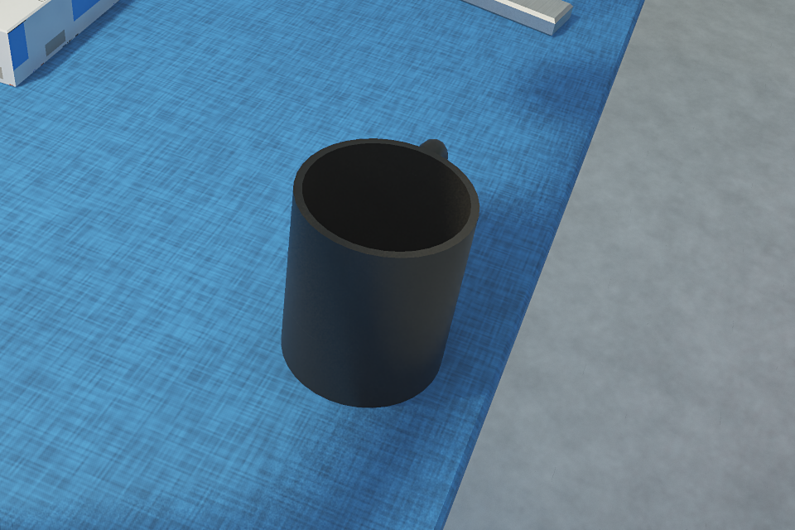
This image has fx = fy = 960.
In this image, which is closer: the point at <591, 161> or the mug at <364, 296>? the mug at <364, 296>
What is the distance between the camera and the point at <478, 175> in centimeters? 47.7 cm
How much is the distance from the mug at <364, 296> to the point at <418, 284> in centimeters? 1.8 cm
Tell me how far into the scene the point at <715, 475> sits, measured from the camera. Use centimeters. 114.2 cm
Any idea how far the point at <591, 161> is from the point at <478, 175> in centimeters? 115.1 cm
Please tell me whether the point at <418, 284> or the point at <84, 333> is farther from the camera. the point at <84, 333>
Does the point at <109, 155> appear closer to the camera than the point at <176, 427> in this picture? no
